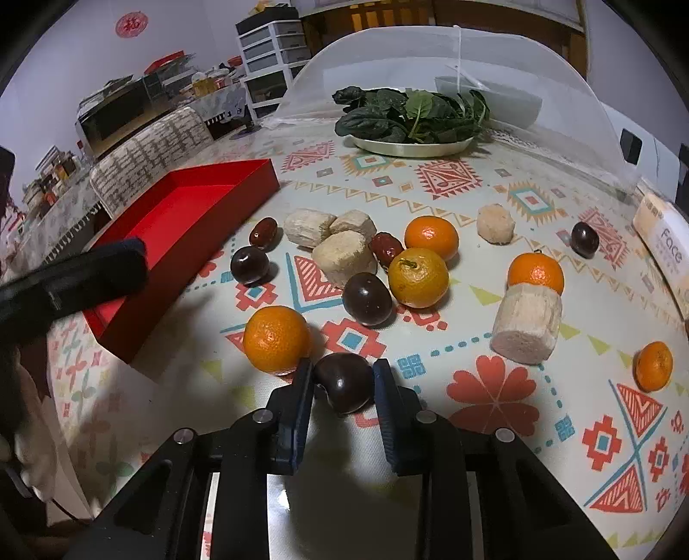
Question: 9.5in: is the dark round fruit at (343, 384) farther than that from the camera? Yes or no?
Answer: No

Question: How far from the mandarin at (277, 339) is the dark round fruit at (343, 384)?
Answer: 1.4in

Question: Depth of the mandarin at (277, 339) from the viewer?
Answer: 4.7in

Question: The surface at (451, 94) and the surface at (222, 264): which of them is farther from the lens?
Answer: The surface at (451, 94)

